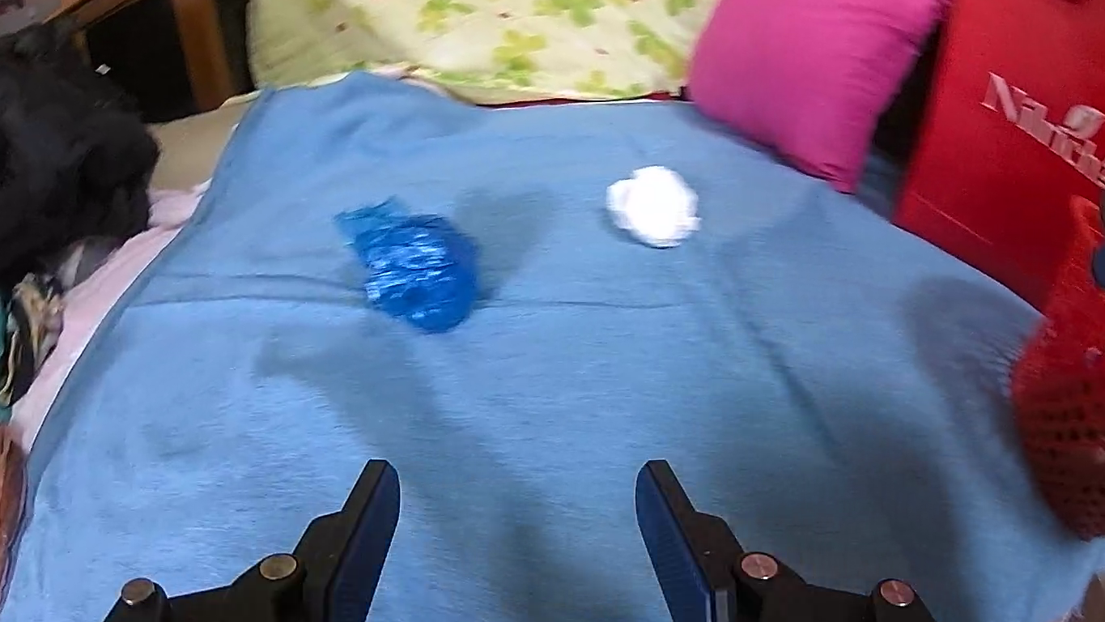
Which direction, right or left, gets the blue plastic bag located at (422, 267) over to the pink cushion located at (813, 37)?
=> right
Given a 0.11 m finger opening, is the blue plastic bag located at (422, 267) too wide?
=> no
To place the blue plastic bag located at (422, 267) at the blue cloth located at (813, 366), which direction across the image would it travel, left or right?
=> right
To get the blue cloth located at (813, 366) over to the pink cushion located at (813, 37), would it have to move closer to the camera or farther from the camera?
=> farther
